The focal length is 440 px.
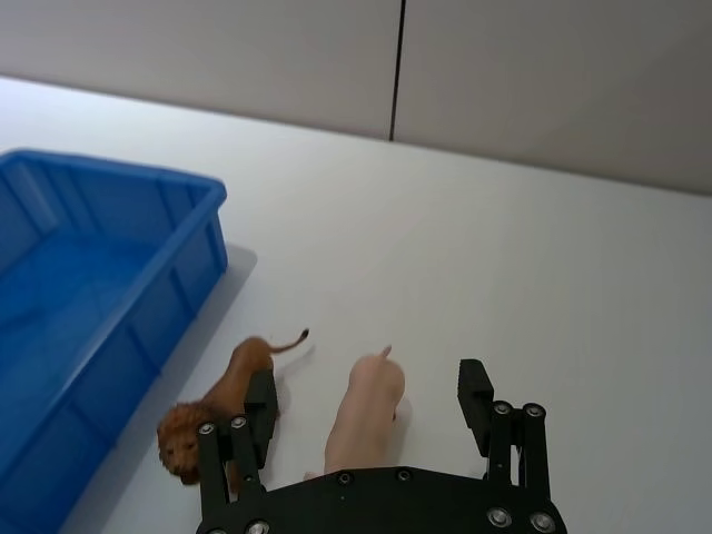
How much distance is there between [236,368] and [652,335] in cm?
28.6

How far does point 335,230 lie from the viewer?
385 mm

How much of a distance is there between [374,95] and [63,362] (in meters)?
0.379

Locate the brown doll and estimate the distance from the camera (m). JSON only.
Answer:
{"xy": [217, 406], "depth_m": 0.200}

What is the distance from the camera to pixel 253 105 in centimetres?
52.5

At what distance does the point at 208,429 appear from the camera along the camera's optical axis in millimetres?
146

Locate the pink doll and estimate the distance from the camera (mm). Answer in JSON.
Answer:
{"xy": [367, 417], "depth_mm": 208}

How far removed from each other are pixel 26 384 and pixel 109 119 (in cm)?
36.0

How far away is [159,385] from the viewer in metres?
0.274

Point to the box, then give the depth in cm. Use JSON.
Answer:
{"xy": [206, 240], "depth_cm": 30.4}

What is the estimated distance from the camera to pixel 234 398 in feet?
0.692

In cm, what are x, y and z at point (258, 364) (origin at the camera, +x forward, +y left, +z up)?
(23.2, 5.0, -5.1)

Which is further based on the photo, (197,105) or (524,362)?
(197,105)

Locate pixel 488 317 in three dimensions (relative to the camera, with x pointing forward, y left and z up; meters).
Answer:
(0.319, -0.099, -0.037)

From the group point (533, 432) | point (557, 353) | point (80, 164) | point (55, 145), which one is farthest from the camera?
point (55, 145)

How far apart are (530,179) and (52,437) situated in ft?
1.438

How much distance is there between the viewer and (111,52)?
53.1cm

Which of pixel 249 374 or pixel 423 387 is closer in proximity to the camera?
pixel 249 374

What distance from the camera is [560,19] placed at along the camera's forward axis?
0.376 meters

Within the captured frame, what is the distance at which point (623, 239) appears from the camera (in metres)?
0.384
